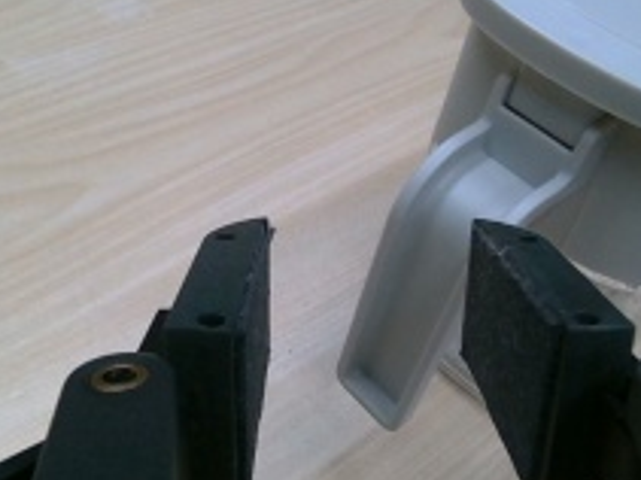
Which one is more distant from the lens: the surface at [165, 432] or the surface at [545, 202]?
Answer:
surface at [545, 202]
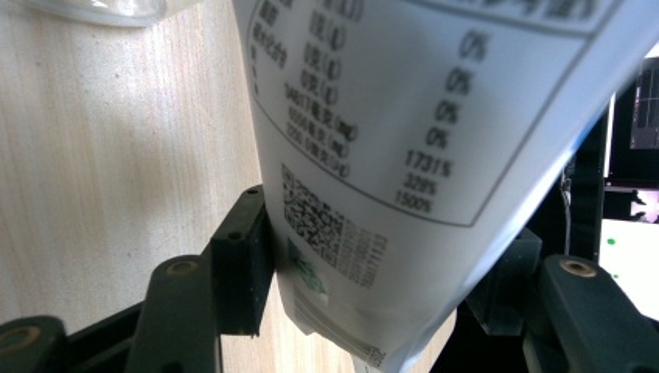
Which one is more distant from the lens: the surface at [499, 48] or the surface at [30, 47]?
Answer:
surface at [30, 47]
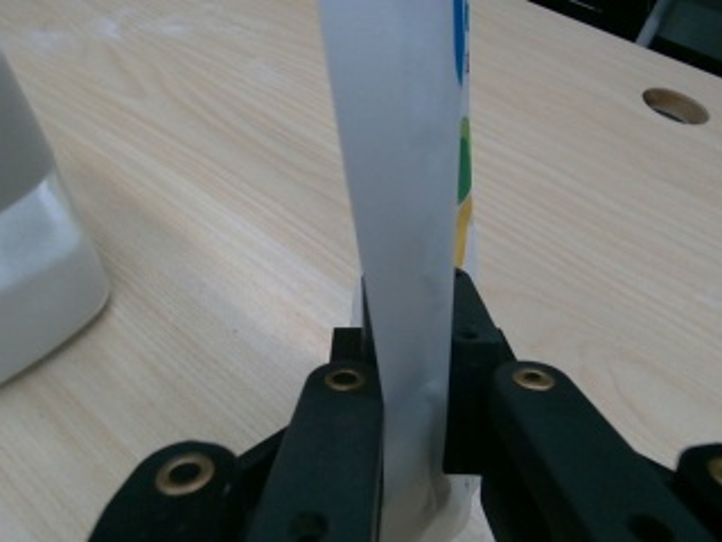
Which one is more distant from the lens: the surface at [488, 46] or the surface at [350, 355]?
Answer:
surface at [488, 46]
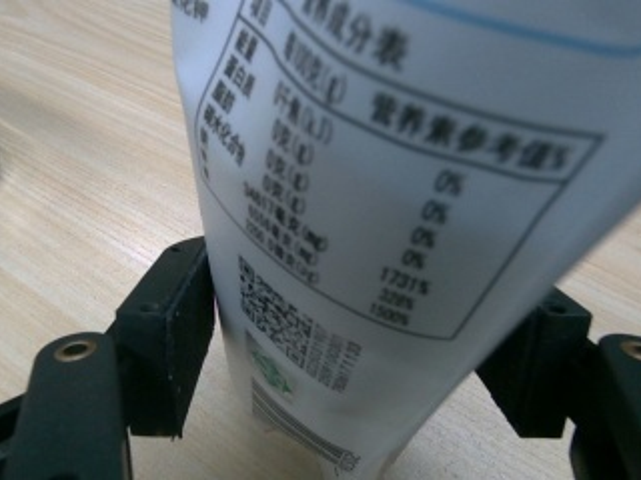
Which one is more distant from the lens: the surface at [305, 383] or the surface at [11, 255]?
Answer:
surface at [11, 255]
